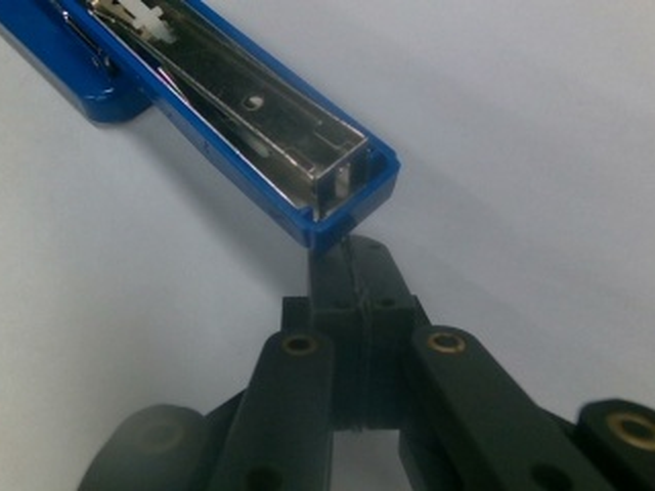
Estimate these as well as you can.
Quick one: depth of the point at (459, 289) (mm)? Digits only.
113
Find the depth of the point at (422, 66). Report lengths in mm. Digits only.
140
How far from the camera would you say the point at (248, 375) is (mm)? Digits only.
104
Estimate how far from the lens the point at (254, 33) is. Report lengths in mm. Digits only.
146
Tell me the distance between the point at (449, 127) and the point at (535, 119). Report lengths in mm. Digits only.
25
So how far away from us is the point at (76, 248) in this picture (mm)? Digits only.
117
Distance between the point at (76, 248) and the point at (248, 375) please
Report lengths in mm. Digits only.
59
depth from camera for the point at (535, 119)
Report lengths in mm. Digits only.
132
